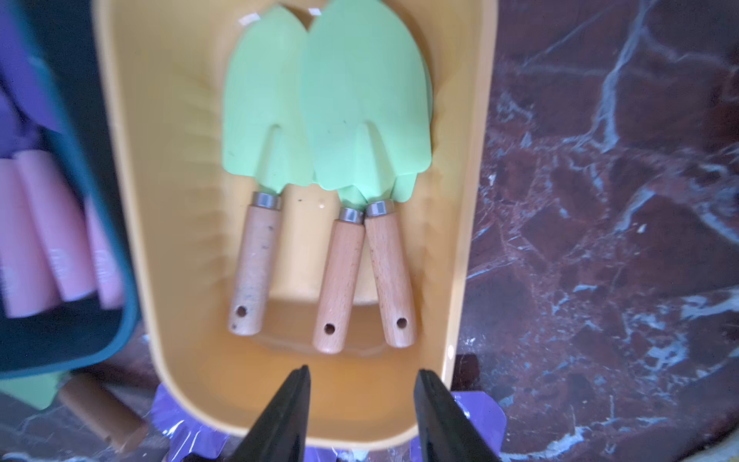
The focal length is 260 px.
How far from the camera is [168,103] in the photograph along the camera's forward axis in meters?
0.139

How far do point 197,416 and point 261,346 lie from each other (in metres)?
0.053

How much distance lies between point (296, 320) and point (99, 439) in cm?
25.7

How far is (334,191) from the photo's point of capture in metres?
0.177

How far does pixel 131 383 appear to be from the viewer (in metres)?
0.241

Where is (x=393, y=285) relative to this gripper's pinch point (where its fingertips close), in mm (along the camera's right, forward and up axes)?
(19, 65, 20)

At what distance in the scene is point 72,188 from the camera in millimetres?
193

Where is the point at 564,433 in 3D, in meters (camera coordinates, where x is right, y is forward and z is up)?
(0.165, 0.211, -0.152)

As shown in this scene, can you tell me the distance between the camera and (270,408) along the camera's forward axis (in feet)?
0.240

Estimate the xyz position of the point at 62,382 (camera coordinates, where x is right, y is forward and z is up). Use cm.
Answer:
(-26.3, 22.8, -12.3)

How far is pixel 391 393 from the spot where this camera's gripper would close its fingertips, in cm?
8.5

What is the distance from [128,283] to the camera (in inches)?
5.39

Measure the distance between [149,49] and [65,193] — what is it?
0.455 feet

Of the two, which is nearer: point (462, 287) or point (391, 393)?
point (462, 287)

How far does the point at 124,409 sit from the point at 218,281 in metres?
0.153

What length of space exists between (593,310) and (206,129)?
0.289m

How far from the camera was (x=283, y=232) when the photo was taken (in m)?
0.187

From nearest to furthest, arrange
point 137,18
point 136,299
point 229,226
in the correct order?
1. point 137,18
2. point 136,299
3. point 229,226

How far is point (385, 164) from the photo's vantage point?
159 millimetres

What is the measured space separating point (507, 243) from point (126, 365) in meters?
0.338

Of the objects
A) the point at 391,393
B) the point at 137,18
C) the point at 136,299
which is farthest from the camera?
the point at 391,393

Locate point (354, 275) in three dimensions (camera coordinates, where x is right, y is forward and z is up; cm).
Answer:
(-0.4, 16.5, -2.6)

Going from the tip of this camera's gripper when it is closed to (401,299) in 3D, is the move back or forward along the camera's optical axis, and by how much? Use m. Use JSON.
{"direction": "forward", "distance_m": 0.065}

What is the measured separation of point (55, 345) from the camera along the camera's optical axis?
0.171 metres

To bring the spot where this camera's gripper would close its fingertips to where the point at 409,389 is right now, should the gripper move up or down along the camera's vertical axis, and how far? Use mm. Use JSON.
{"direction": "down", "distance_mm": 38}

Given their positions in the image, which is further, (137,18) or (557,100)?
(557,100)
